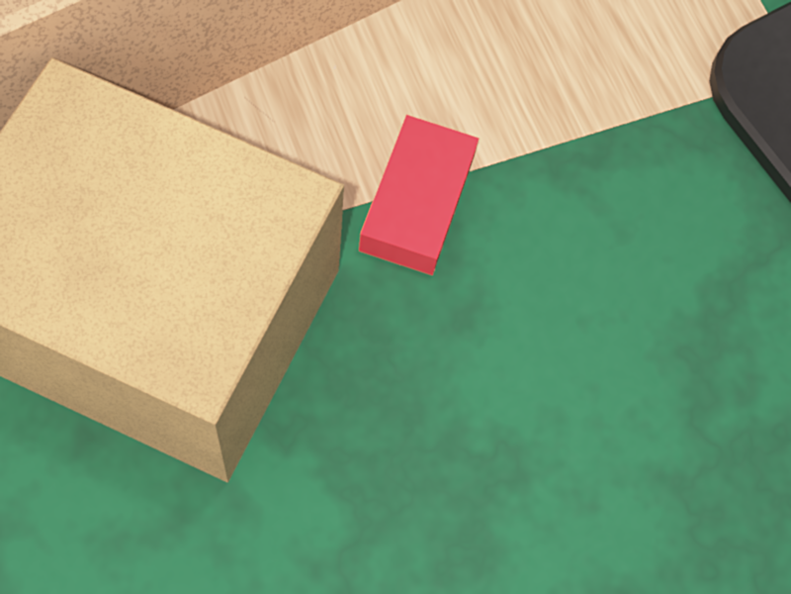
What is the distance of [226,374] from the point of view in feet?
1.051

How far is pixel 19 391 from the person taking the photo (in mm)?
378

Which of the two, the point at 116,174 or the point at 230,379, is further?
the point at 116,174

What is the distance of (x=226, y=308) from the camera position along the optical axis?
1.075ft

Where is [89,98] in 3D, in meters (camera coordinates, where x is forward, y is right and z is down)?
(0.350, -0.087, -0.057)

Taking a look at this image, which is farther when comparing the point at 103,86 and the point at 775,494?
the point at 775,494

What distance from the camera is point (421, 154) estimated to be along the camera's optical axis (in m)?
0.405

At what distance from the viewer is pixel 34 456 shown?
37.0 centimetres

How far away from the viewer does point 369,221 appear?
0.394m

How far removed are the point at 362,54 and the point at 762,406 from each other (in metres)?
0.182

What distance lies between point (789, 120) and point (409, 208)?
0.138 meters

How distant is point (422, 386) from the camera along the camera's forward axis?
387mm

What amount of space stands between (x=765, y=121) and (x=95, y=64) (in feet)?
0.739

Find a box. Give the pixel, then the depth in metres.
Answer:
(155, 265), 0.331 metres

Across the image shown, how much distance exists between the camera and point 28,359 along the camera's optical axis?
34.3 cm

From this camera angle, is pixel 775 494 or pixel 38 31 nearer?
pixel 38 31

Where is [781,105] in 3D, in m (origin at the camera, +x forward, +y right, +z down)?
(0.426, 0.134, -0.067)
